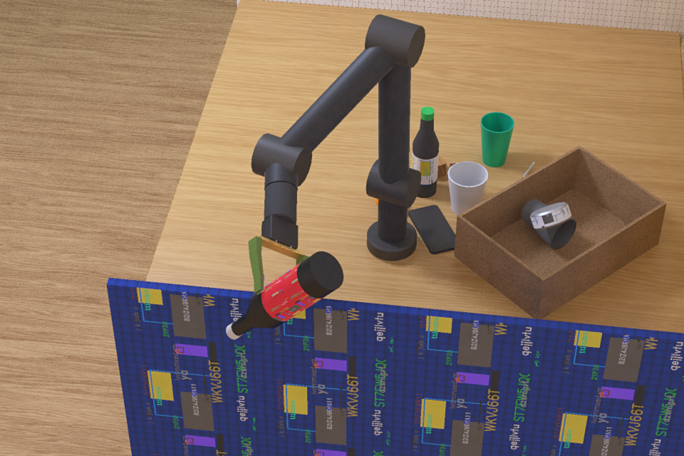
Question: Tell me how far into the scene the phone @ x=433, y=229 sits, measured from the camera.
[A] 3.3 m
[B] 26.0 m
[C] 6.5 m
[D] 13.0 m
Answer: [A] 3.3 m

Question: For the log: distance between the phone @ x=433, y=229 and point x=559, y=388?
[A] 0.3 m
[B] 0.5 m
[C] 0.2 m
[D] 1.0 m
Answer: [B] 0.5 m

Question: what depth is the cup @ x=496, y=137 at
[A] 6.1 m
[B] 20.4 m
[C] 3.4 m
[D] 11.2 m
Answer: [C] 3.4 m

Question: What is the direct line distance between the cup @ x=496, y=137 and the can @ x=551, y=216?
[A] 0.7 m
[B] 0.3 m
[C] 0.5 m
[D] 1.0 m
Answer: [B] 0.3 m

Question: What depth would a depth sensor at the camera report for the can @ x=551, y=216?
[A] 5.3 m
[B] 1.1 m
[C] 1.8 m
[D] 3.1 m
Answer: [D] 3.1 m

